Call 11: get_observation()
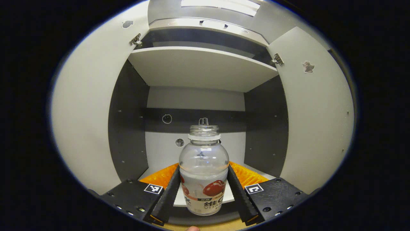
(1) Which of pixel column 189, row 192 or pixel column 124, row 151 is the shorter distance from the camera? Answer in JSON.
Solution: {"estimate": "pixel column 189, row 192"}
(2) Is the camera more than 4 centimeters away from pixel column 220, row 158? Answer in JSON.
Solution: {"estimate": true}
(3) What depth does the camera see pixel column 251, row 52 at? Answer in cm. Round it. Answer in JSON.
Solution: {"estimate_cm": 34}
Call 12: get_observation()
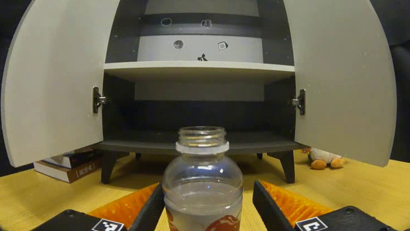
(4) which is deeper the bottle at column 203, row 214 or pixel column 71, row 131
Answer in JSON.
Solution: {"estimate": "pixel column 71, row 131"}
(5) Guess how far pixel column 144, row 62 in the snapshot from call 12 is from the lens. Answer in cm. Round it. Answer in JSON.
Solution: {"estimate_cm": 34}
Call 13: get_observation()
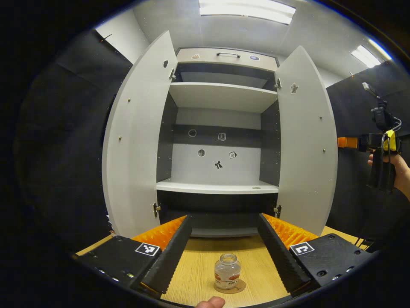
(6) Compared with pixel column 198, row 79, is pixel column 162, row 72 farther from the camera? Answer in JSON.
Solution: {"estimate": false}
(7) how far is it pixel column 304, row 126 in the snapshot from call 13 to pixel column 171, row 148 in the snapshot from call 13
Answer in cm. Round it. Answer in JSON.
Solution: {"estimate_cm": 60}
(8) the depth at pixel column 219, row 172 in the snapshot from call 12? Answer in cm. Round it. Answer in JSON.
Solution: {"estimate_cm": 11}
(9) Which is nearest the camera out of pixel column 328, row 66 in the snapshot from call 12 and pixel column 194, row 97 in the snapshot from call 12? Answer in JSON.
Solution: {"estimate": "pixel column 328, row 66 in the snapshot from call 12"}
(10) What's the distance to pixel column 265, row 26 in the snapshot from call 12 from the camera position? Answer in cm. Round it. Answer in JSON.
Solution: {"estimate_cm": 55}
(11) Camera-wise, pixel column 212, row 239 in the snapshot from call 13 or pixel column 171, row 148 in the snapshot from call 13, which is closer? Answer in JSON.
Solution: {"estimate": "pixel column 212, row 239 in the snapshot from call 13"}
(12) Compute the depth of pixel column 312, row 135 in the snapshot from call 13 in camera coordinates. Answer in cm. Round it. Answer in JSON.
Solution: {"estimate_cm": 28}
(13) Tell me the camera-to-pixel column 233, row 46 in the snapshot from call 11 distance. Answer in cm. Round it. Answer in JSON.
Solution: {"estimate_cm": 32}
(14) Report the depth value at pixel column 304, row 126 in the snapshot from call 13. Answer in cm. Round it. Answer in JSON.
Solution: {"estimate_cm": 31}
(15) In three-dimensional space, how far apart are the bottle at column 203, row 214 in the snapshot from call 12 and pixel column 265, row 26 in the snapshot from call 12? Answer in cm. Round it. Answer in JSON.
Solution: {"estimate_cm": 67}
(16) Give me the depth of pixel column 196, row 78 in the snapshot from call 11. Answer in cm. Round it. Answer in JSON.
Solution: {"estimate_cm": 36}
